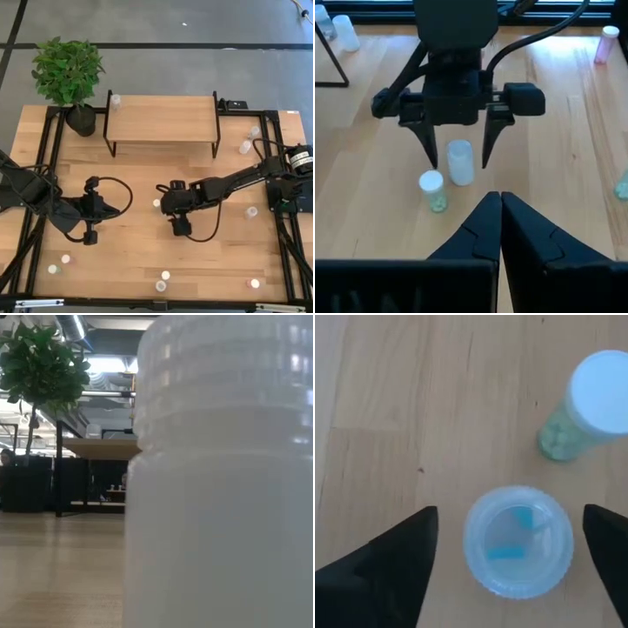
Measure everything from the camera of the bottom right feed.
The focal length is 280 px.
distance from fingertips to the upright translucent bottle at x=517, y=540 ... 3.1cm
